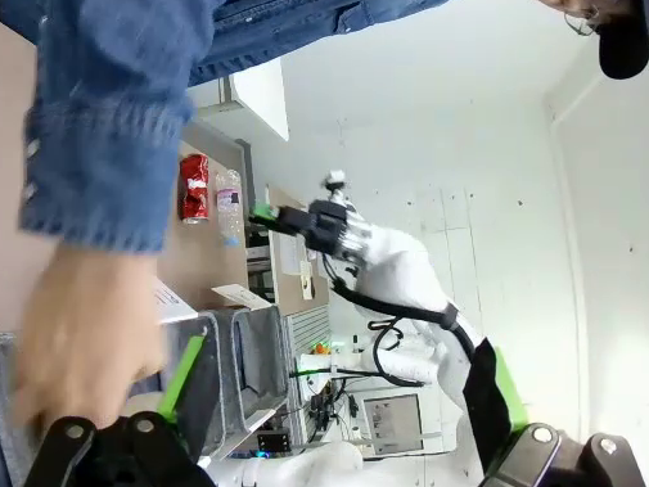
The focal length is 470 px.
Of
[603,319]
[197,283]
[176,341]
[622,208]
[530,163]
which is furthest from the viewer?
[530,163]

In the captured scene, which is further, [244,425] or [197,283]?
[197,283]

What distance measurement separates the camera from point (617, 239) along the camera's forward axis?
8.767 feet

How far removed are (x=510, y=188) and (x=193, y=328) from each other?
319.2cm

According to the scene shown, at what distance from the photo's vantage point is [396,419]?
282.9 cm

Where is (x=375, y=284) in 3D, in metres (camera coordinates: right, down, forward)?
(0.089, 0.071, 0.800)

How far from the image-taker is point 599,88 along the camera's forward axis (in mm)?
2636

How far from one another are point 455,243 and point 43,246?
3255 millimetres

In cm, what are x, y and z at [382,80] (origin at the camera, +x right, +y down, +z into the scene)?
(41.4, -115.3, 315.2)

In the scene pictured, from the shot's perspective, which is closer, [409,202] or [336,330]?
[336,330]

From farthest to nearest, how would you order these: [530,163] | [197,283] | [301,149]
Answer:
[301,149] → [530,163] → [197,283]

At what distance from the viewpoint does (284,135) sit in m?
1.719

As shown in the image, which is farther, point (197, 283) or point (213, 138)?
point (213, 138)

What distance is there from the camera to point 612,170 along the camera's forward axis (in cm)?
265.5

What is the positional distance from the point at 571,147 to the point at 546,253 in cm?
83.6

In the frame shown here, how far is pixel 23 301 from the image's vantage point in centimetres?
44.2

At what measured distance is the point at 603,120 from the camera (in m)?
2.668

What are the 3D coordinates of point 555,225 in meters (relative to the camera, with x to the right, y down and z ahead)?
(1.784, -0.134, 3.299)

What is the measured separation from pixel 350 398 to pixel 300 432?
0.966 meters

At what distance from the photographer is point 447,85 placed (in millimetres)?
3194

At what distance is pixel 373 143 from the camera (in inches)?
143.23

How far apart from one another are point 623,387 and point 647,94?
1.893 metres

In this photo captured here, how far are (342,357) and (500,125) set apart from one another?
90.25 inches
